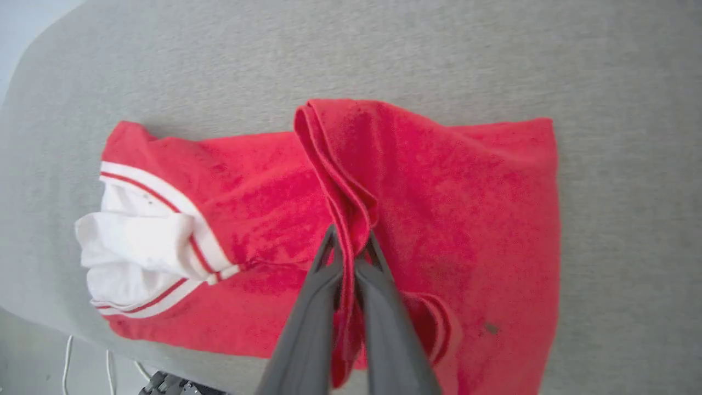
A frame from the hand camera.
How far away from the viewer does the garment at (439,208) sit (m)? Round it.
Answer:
Depth: 0.14 metres.
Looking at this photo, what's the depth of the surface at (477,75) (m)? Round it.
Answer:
0.15 metres from the camera.
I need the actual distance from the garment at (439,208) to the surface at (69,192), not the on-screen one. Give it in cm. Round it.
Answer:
Close to 36 centimetres.
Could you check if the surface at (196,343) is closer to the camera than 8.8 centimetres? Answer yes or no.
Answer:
no
